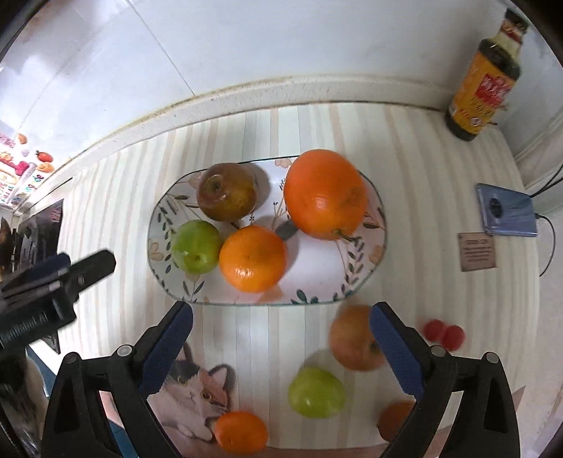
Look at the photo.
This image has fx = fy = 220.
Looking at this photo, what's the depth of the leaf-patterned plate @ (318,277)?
22.2 cm.

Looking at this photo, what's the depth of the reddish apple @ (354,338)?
16.0 cm.

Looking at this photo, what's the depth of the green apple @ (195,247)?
20.6 cm.

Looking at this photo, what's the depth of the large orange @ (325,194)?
17.1 cm.

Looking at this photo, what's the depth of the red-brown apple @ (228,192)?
20.4 cm.

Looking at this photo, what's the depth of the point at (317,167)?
17.6 cm.

